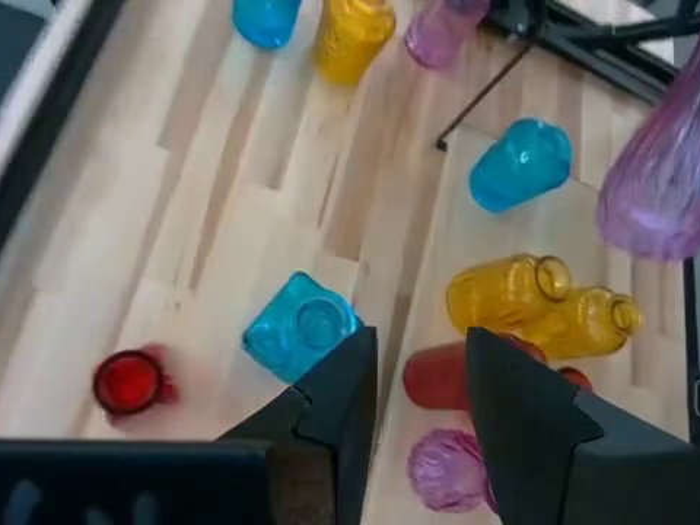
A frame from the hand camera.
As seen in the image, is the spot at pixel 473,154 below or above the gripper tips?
above

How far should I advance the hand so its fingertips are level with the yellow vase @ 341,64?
approx. 426 mm

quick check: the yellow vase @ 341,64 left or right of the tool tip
left

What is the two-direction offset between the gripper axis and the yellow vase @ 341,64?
56 mm left, 85 mm up

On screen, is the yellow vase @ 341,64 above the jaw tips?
yes

